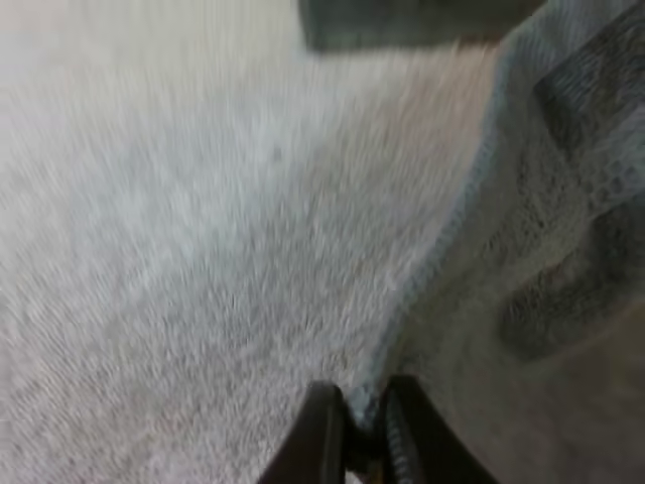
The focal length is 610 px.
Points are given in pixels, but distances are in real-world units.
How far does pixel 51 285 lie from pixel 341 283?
10.6 centimetres

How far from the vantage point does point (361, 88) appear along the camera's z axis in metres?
0.275

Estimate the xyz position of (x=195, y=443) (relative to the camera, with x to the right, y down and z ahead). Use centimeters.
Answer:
(-5.0, 6.7, 21.8)

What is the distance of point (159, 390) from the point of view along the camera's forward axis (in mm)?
219

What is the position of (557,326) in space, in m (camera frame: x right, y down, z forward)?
(0.060, 0.020, 0.167)

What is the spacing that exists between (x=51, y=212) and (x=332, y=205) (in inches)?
4.22

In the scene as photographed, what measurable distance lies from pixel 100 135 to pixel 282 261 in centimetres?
8.7

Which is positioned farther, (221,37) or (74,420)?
(221,37)

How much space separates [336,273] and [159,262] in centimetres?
6.8

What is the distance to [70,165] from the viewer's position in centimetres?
23.7

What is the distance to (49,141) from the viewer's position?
0.239m

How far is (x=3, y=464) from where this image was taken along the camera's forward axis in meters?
0.203

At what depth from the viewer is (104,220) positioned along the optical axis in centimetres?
23.3

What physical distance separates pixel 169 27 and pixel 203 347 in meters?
0.139

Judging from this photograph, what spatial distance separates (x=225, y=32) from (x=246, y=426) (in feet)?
0.549

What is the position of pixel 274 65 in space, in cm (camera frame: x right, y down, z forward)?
(-2.7, -8.3, 27.1)

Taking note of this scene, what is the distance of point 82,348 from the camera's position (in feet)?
0.712

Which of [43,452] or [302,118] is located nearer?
[43,452]

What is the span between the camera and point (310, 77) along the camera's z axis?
27.3 centimetres

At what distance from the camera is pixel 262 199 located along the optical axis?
0.249 meters
